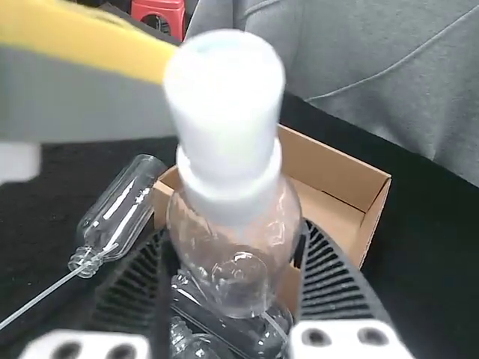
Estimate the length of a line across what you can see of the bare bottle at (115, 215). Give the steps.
Actual size ≈ 4.1 cm
Edges: (96, 201), (139, 233)
Size in the image = √((139 - 96)² + (233 - 201)²) = 54 px
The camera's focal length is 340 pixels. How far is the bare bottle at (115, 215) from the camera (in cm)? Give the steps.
Distance from the camera = focal length · actual size / size in the image = 340 · 4.1 / 54 = 25.8 cm
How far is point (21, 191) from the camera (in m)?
0.297
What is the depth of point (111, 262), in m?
0.254
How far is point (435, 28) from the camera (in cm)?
35.2
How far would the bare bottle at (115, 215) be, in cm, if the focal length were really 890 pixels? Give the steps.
Distance from the camera = focal length · actual size / size in the image = 890 · 4.1 / 54 = 67.6 cm
